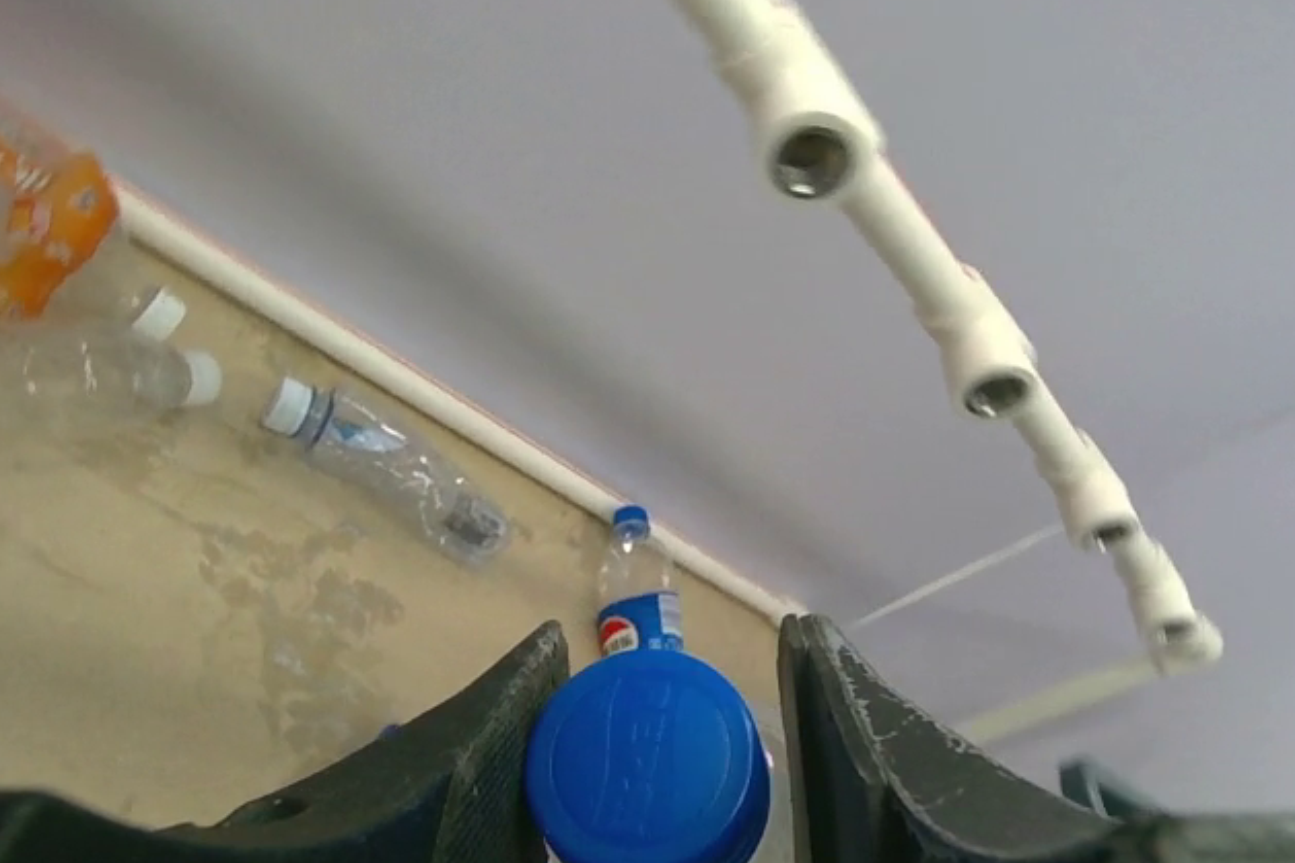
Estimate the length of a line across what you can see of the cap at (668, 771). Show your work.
Actual span ≈ 2.7 cm
Opposite edges: (545, 833), (755, 728)
Span in the image = √((755 − 545)² + (833 − 728)²) = 235 px
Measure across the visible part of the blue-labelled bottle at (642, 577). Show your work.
Actual span ≈ 6.0 cm
Opposite edges: (601, 580), (672, 576)
Span in the image = √((672 − 601)² + (580 − 576)²) = 71 px
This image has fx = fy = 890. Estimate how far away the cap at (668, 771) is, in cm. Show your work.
Depth = focal length × actual span ÷ span in the image = 890 × 2.7 ÷ 235 = 10.2 cm
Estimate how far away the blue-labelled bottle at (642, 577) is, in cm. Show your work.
Depth = focal length × actual span ÷ span in the image = 890 × 6.0 ÷ 71 = 75.2 cm
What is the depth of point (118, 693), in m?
0.401
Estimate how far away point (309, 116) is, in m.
0.507
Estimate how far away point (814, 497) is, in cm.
84.8
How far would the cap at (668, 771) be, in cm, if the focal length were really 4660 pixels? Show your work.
Depth = focal length × actual span ÷ span in the image = 4660 × 2.7 ÷ 235 = 53.5 cm
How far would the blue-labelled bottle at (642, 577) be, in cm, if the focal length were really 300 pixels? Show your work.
Depth = focal length × actual span ÷ span in the image = 300 × 6.0 ÷ 71 = 25.4 cm
